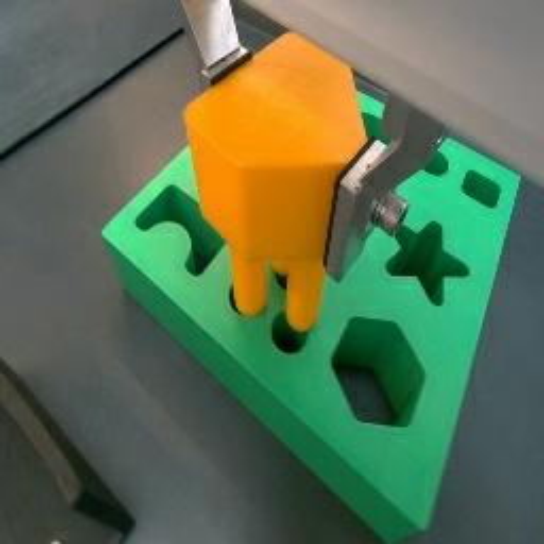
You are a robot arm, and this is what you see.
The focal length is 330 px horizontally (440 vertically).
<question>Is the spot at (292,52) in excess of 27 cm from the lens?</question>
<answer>no</answer>
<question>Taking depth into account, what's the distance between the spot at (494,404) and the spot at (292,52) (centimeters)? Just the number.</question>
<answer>22.1</answer>
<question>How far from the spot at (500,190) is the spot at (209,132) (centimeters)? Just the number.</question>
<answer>24.3</answer>
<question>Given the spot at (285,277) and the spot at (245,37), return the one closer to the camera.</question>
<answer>spot at (285,277)</answer>
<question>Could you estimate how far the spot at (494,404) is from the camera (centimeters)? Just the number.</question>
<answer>22.8</answer>
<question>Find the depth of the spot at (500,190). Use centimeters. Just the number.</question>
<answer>25.3</answer>
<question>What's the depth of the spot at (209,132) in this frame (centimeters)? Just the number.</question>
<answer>11.7</answer>
